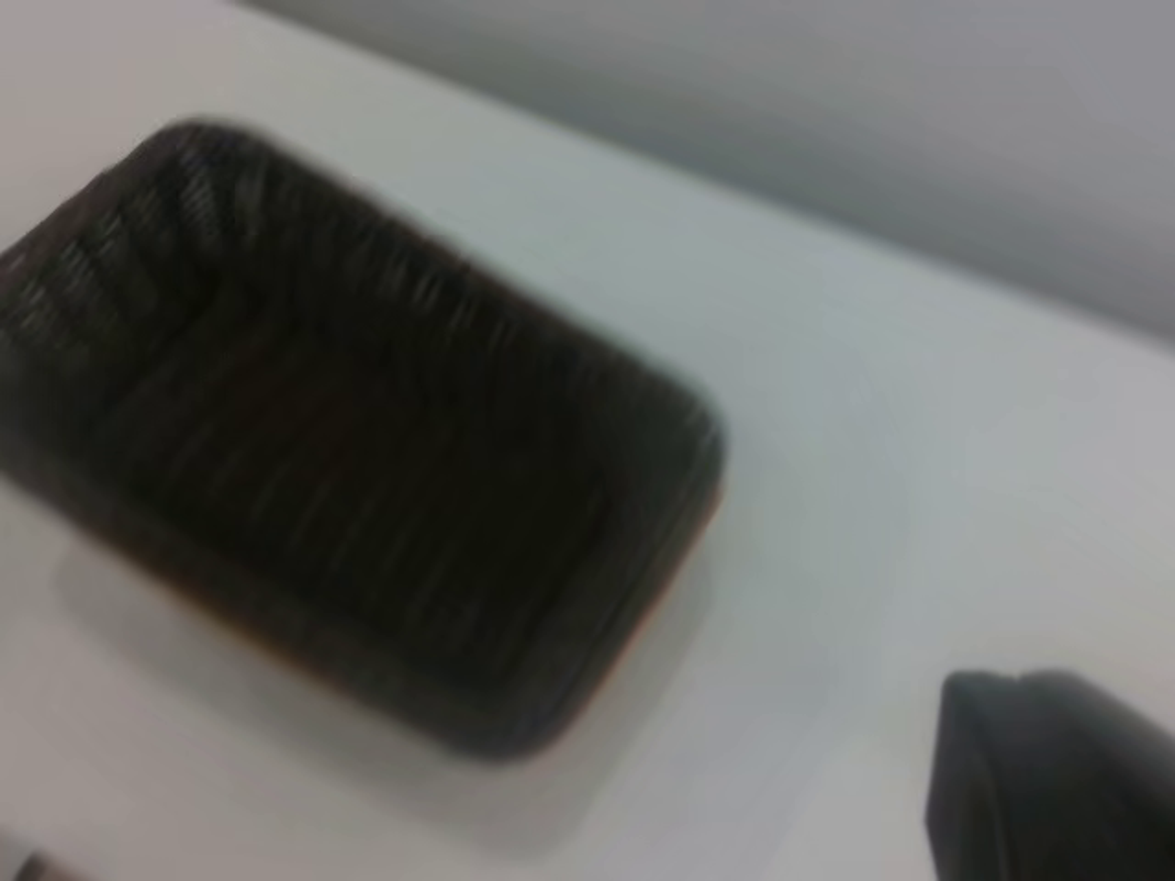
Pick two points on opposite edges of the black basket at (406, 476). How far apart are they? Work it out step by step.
Physical span ≈ 20.0 cm
Edge pixels: (219, 615), (436, 247)
Apparent span = sqrt((436 - 219)^2 + (615 - 247)^2) = 427 px
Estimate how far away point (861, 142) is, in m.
0.70
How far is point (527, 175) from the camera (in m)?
0.74
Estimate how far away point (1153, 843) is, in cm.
9.5
